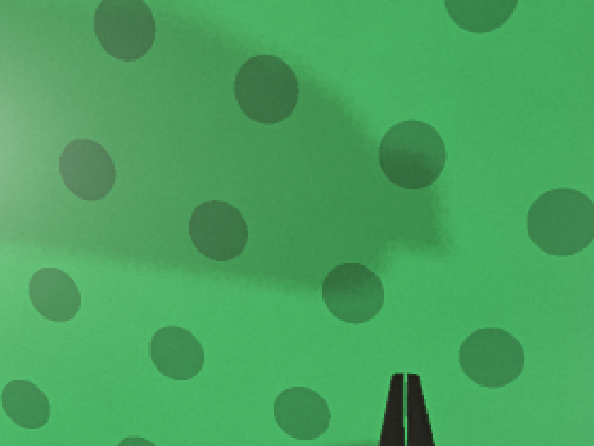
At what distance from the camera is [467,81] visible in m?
0.13

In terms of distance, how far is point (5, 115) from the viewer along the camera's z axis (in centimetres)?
17.1

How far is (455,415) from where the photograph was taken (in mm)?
151

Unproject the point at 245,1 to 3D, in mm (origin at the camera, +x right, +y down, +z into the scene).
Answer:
(-11, -49, 144)

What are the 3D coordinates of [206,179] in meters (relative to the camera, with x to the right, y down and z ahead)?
(-0.021, -0.010, 0.157)

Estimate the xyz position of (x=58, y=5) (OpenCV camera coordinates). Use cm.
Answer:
(-5.5, -5.1, 15.9)

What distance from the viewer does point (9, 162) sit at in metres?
0.17

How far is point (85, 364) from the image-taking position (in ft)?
0.59

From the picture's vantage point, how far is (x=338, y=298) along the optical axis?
0.503ft

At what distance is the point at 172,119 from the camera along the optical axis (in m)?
0.16

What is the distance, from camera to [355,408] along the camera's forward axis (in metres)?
0.16

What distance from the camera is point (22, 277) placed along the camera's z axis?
181 mm
